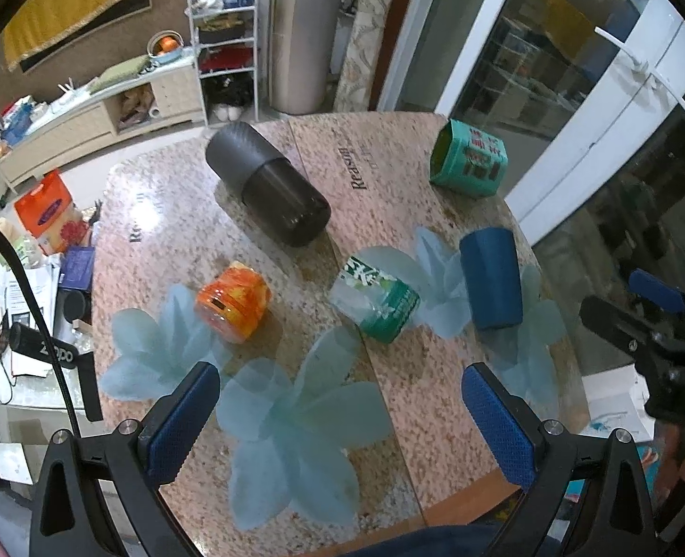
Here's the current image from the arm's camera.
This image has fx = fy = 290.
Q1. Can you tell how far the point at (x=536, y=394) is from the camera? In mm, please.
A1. 309 mm

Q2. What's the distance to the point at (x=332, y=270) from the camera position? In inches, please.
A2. 13.2 in

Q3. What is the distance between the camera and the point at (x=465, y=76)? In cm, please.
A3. 78.8 cm

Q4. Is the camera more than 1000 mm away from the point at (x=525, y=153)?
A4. yes

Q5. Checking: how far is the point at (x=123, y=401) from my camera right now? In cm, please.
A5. 23.4 cm

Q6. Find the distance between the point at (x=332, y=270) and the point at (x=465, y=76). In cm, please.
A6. 96.4 cm

